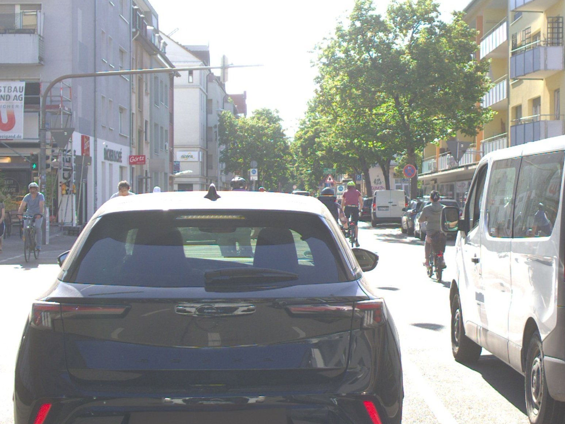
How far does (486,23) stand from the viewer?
70.5 meters

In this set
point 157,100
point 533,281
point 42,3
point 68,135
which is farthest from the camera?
point 157,100

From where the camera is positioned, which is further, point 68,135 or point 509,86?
point 509,86

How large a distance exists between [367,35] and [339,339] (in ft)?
166

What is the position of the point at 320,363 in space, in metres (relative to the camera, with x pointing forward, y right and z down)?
(5.40, 0.16, 0.65)

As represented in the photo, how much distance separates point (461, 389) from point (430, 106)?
1708 inches

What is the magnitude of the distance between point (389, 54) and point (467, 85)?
3.95m

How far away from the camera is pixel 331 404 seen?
5302mm

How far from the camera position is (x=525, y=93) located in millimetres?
58266

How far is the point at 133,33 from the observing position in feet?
197

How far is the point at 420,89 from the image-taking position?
5211 cm

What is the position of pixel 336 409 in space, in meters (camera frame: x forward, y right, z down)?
(5.30, 0.23, 0.83)

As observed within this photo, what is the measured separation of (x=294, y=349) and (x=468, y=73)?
49240mm

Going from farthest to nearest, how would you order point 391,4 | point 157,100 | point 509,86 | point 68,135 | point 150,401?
point 157,100 > point 509,86 > point 391,4 > point 68,135 > point 150,401

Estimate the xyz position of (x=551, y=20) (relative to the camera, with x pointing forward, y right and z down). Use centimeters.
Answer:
(5189, 1118, -792)

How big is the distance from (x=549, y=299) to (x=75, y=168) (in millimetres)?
39982

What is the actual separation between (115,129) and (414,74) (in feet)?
43.0

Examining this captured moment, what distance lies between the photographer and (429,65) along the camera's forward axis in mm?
52782

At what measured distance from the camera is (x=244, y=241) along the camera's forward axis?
5.70 meters

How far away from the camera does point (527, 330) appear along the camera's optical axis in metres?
8.65

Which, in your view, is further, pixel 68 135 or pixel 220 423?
pixel 68 135

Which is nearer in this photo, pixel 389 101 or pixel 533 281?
pixel 533 281

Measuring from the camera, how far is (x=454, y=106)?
53.9 meters
